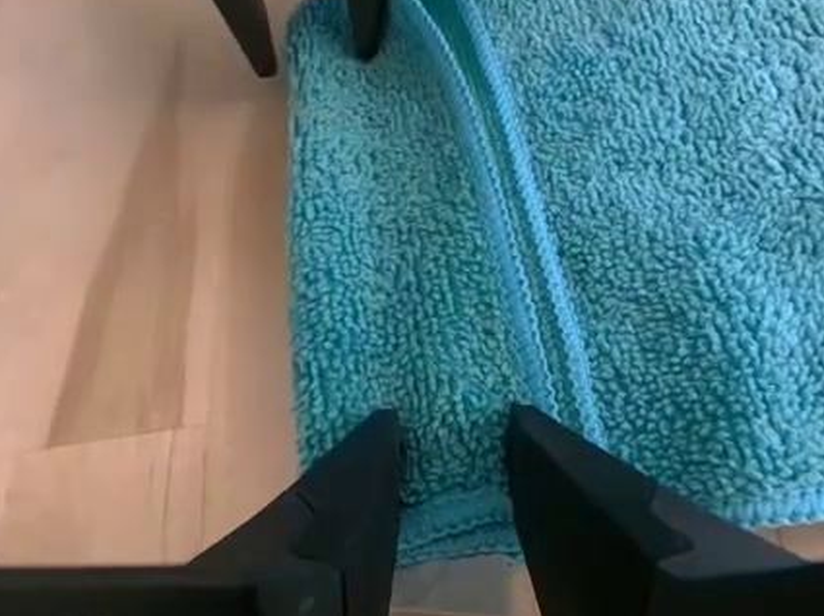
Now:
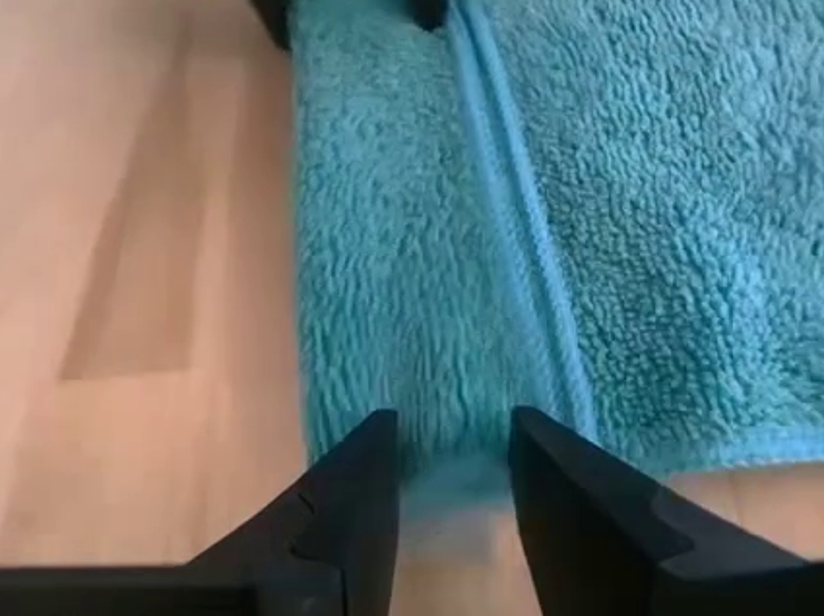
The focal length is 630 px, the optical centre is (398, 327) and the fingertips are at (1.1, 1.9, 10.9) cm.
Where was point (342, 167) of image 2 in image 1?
[339, 197]
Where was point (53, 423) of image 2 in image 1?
[38, 494]
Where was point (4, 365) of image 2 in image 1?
out of view
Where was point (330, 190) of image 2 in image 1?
[326, 220]
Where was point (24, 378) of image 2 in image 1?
[11, 443]
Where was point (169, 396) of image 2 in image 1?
[163, 455]
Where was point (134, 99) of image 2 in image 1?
[128, 141]
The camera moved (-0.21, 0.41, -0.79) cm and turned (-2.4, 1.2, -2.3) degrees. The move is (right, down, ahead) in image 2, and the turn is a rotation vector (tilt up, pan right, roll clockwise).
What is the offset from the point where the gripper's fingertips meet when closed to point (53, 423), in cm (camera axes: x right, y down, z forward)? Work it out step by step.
Same point in image 1: (38, 494)
Lens distortion: small
Without the rotation = (38, 494) rotated by (2.4, -1.2, 2.3) degrees = (18, 453)
Parallax in x = 18 - 53 = -35 px
Pixels from centre = 18 - 398 = -380 px
Depth = (focal length * move right - pixels from centre * move ahead) / parallax = (630 * (-0.21) - (-380) * (-0.79)) / (-35) = (-132.3 - 300.2) / (-35) = -432.5 / (-35) = 12.4 cm
Right of the camera = (x - centre x) * depth / focal length = (53 - 398) * 12.4 / 630 = -6.8 cm
Down from the camera = (y - centre y) * depth / focal length = (423 - 327) * 12.4 / 630 = 1.9 cm
Offset = (right, down, depth) - fingertips = (-6.8, 1.9, 12.4) - (1.1, 1.9, 10.9) = (-7.9, 0.0, 1.5) cm
Between the fingers? no
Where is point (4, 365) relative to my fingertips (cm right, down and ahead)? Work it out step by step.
Same point in image 1: out of view, so can't triangulate
Estimated depth: about 13.7 cm
Right of the camera = (x - centre x) * depth / focal length = (4 - 398) * 13.7 / 630 = -8.6 cm
Down from the camera = (y - centre y) * depth / focal length = (365 - 327) * 13.7 / 630 = 0.8 cm
Offset = (right, down, depth) - fingertips = (-8.6, 0.8, 13.7) - (1.1, 1.9, 10.9) = (-9.7, -1.1, 2.8) cm
Between the fingers? no
